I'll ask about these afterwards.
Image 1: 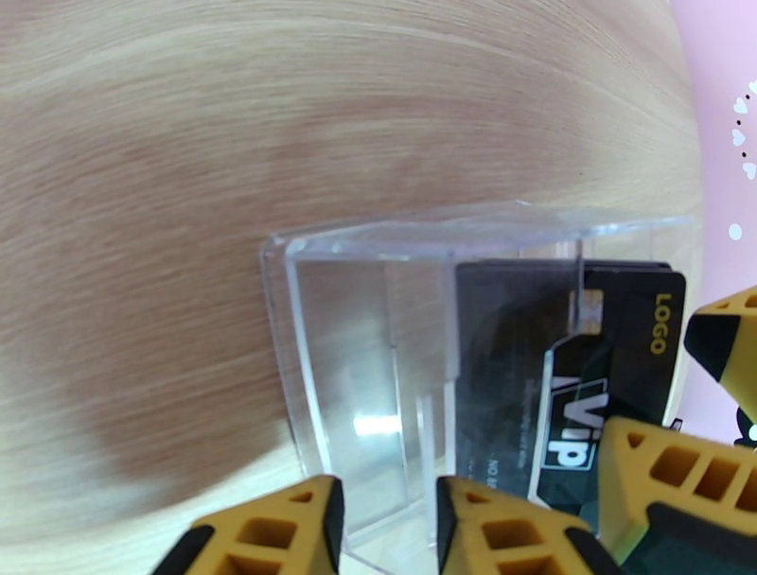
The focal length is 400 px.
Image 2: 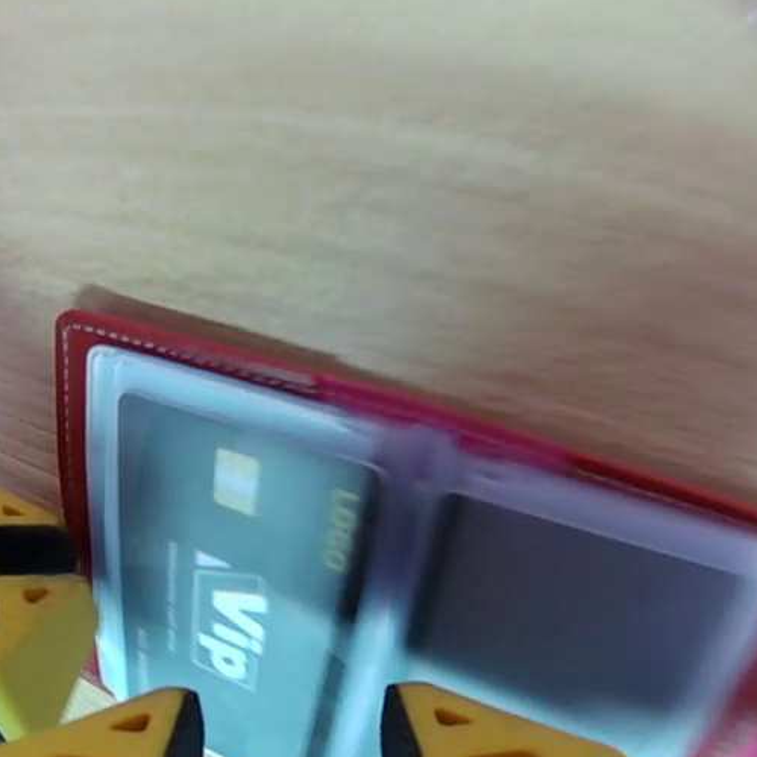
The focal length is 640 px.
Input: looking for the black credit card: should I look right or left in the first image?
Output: Right.
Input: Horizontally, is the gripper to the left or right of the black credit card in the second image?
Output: Right.
